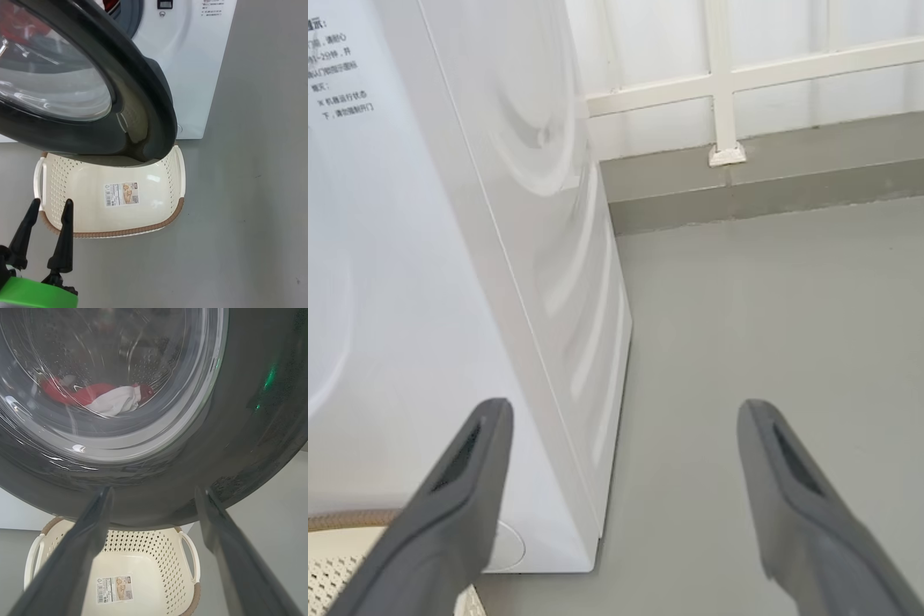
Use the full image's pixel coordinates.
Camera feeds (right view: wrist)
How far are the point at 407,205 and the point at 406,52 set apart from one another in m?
0.08

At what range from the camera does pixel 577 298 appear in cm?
55.2

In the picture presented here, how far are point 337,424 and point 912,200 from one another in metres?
0.96

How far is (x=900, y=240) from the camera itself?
0.90 metres

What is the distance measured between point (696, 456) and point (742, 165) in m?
0.65

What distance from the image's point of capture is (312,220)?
0.34 metres

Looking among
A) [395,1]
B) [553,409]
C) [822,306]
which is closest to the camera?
[395,1]

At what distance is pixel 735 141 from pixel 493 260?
0.83 m

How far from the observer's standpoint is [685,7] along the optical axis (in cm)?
100.5

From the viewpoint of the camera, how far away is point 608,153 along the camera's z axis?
1.19 meters

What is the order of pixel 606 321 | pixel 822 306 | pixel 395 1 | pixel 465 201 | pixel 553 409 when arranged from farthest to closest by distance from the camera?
pixel 822 306 > pixel 606 321 > pixel 553 409 > pixel 465 201 > pixel 395 1

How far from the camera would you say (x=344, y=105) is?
0.936 feet

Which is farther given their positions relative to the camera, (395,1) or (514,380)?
(514,380)

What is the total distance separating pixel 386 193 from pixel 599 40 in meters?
0.86

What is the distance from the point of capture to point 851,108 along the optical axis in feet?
3.74

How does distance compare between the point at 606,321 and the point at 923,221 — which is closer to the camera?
the point at 606,321

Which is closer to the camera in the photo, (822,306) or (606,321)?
(606,321)

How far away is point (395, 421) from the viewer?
417 millimetres

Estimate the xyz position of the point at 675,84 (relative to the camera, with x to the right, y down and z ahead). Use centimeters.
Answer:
(10.9, -40.3, 102.8)

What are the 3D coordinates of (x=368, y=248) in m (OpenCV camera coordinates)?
(-0.146, -0.035, 0.333)

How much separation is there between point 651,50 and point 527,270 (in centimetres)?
78.2

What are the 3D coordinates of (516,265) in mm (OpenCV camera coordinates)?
(-69, -29, 401)

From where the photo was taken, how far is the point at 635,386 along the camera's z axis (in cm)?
74.7
